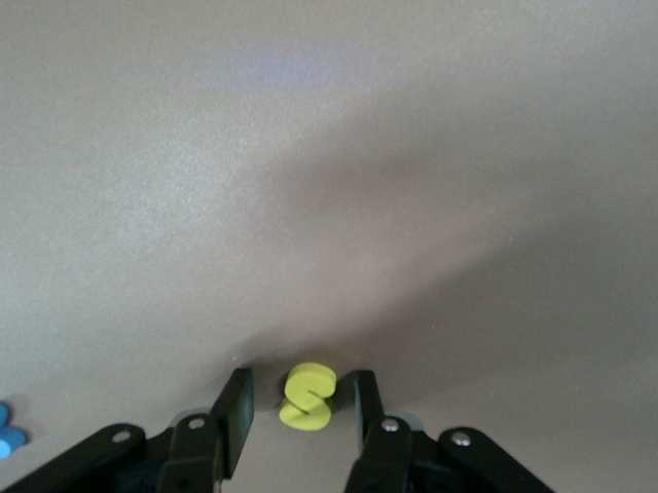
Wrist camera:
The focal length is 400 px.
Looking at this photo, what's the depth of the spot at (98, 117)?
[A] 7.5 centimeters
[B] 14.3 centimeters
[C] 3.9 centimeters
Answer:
[B] 14.3 centimeters
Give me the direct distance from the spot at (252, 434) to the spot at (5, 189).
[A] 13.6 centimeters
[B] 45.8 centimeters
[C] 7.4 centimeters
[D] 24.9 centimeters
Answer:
[A] 13.6 centimeters
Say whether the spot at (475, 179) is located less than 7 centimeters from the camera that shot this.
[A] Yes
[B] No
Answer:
[B] No
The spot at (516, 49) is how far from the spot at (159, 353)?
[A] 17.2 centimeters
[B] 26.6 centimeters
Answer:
[A] 17.2 centimeters
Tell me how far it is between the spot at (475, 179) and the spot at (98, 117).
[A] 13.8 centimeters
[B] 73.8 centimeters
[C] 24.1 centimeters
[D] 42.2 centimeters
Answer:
[A] 13.8 centimeters
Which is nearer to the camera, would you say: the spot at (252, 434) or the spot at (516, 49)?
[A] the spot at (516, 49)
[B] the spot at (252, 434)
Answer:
[A] the spot at (516, 49)
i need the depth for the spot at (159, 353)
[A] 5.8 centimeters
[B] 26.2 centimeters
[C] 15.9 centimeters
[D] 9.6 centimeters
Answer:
[C] 15.9 centimeters
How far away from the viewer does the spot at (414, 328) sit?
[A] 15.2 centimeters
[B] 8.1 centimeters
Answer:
[A] 15.2 centimeters
